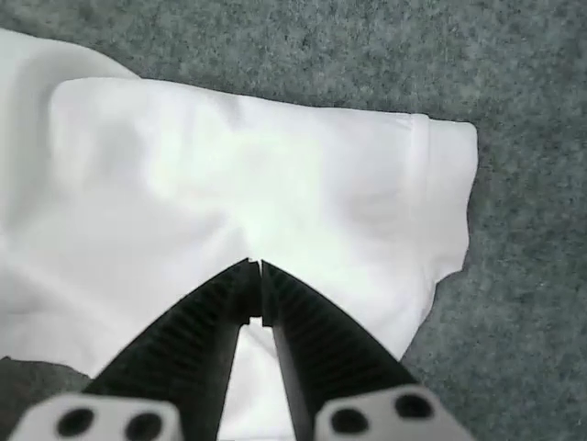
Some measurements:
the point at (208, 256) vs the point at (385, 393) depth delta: 0.117 meters
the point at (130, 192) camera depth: 0.191 meters
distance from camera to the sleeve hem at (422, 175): 0.190 meters
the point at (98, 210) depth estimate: 0.193 meters
